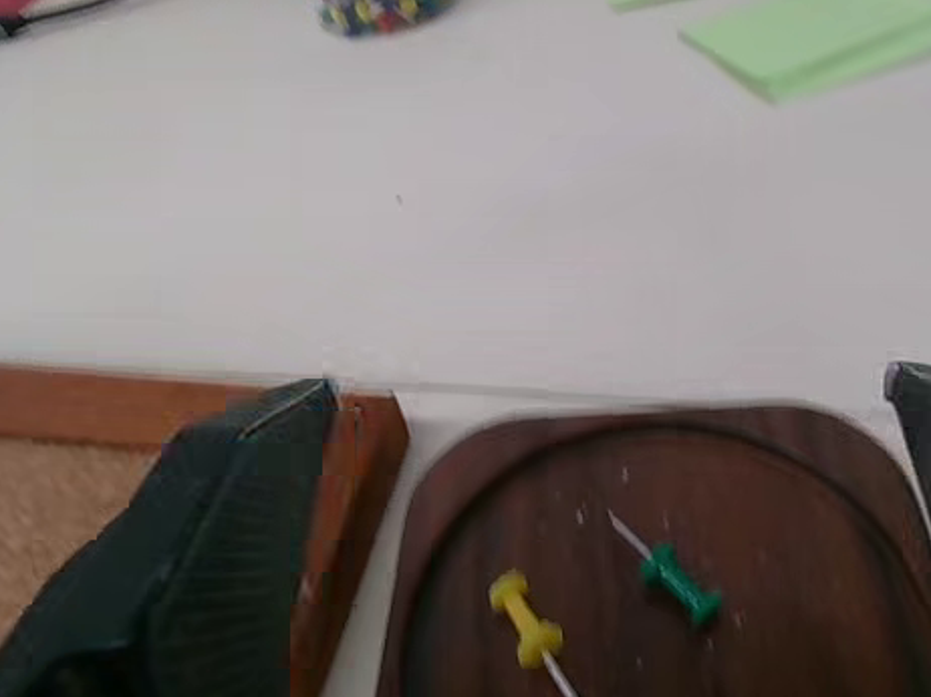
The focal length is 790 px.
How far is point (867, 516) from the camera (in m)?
0.138
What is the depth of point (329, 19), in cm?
32.7
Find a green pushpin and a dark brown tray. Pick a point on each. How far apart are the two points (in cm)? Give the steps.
Green pushpin: at (661, 567), depth: about 13.5 cm
Dark brown tray: at (827, 685), depth: about 12.0 cm
Offset in the image plane: about 2.7 cm
Depth offset = 13.5 - 12.0 = 1.5 cm
Straight-line distance = sqrt(offset in the image plane^2 + depth offset^2) = sqrt(2.7^2 + 1.5^2) = 3.1 cm
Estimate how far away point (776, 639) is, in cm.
12.5
